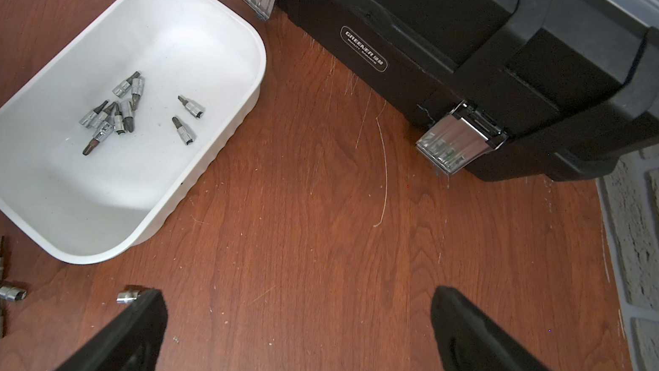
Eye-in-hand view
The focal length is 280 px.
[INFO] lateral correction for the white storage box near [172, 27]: left: 0.16 m
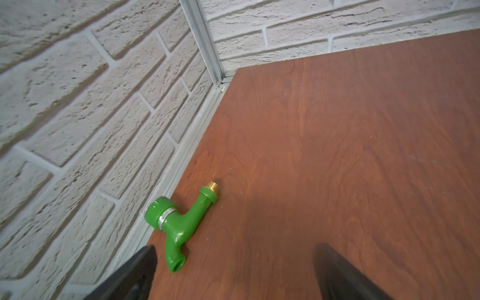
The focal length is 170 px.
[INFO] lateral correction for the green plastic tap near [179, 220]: left: 0.07 m
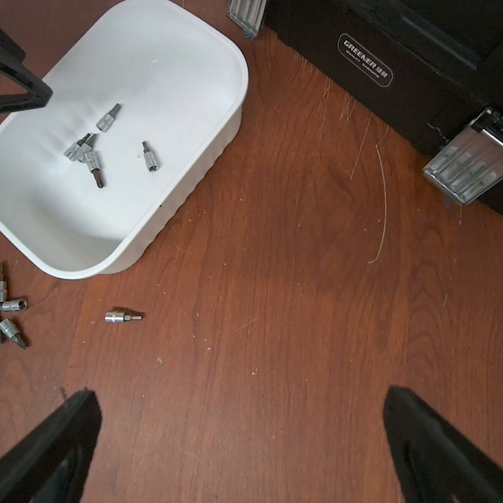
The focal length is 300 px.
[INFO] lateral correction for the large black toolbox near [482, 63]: right: 0.15 m
